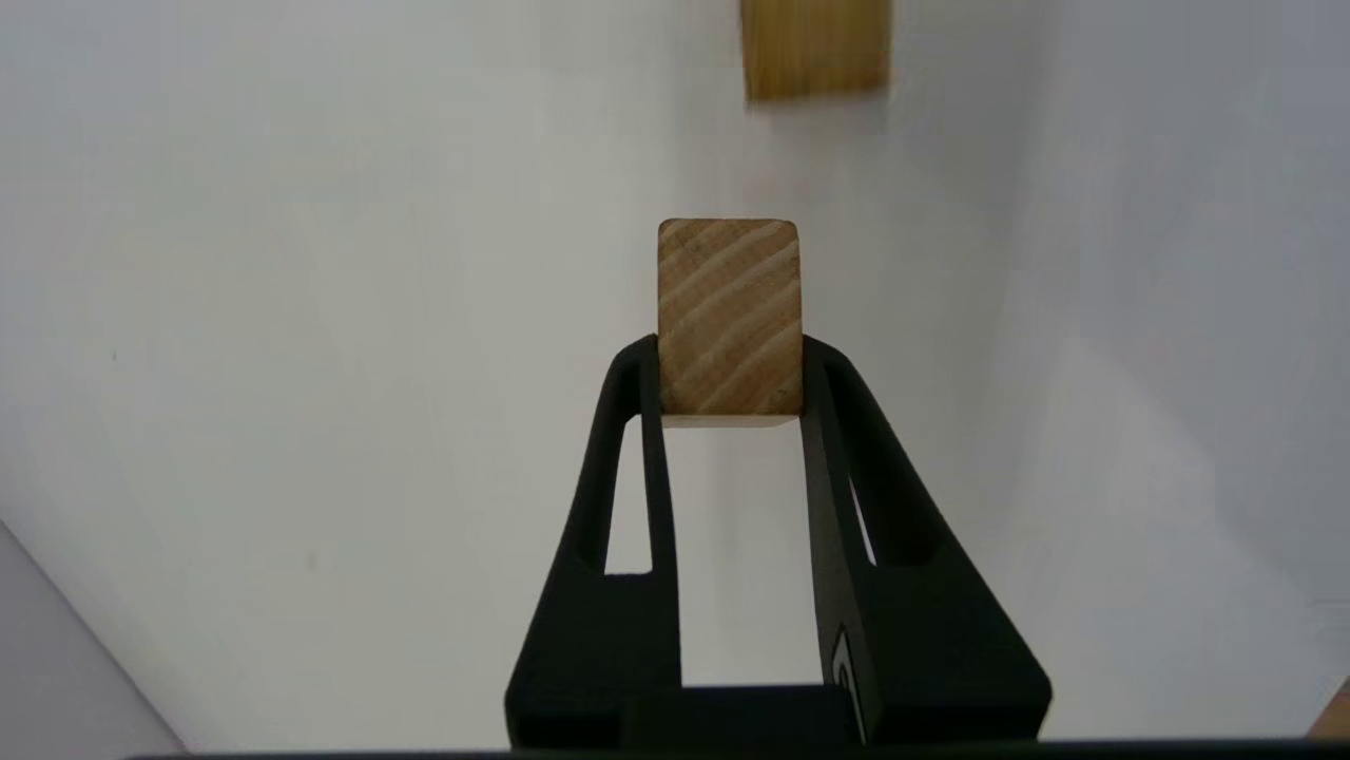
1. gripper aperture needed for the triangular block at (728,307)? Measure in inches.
That'd be about 1.0 inches.
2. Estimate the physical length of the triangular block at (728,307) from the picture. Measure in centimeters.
Probably 3.6 centimeters.
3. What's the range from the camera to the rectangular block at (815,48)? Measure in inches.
Close to 5.2 inches.
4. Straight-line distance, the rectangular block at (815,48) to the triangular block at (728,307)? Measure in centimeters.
I'd say 5.7 centimeters.
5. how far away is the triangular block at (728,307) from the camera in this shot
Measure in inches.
The triangular block at (728,307) sits about 4.7 inches away.
